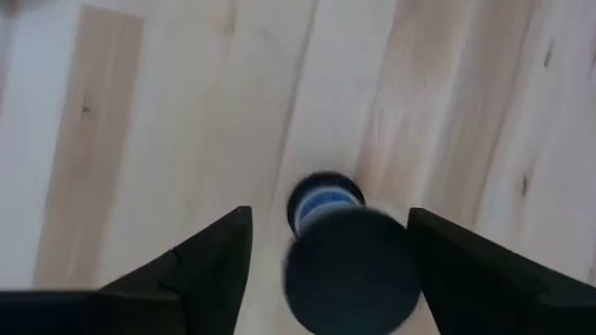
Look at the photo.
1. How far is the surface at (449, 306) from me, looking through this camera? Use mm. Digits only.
82
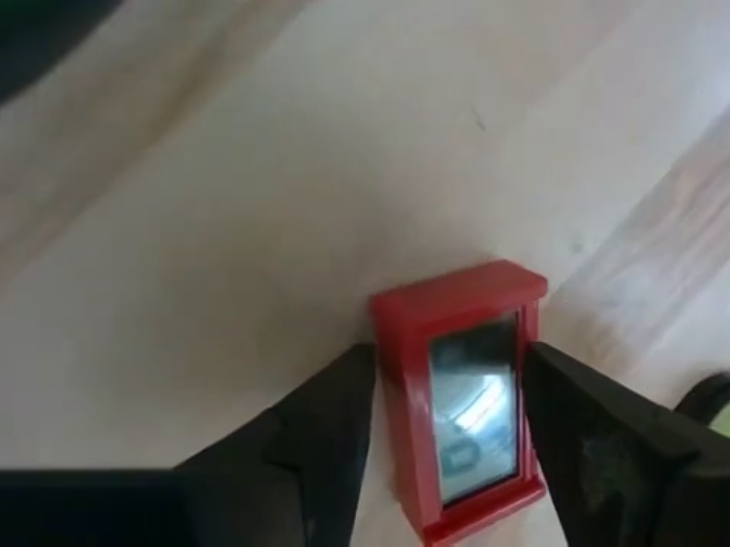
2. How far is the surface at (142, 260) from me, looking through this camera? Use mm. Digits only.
83
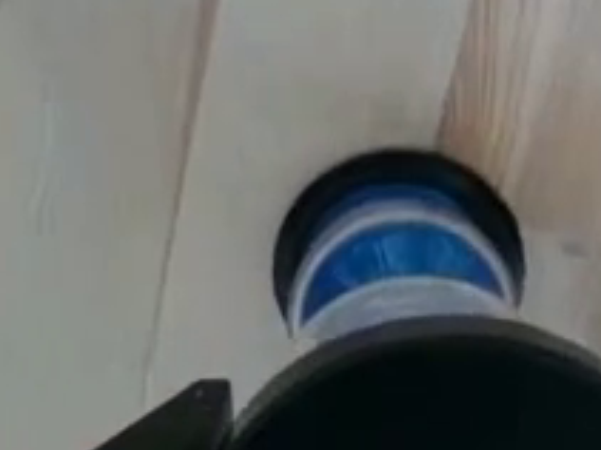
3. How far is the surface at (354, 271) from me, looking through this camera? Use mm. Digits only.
143
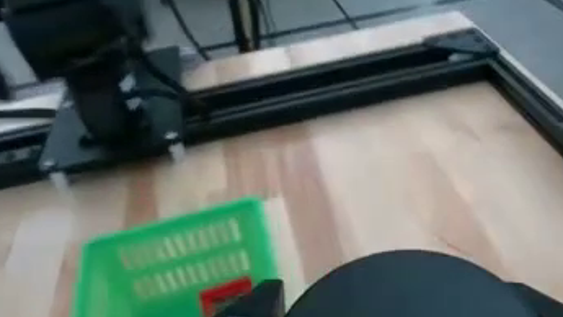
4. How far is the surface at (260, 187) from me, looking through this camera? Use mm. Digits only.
450
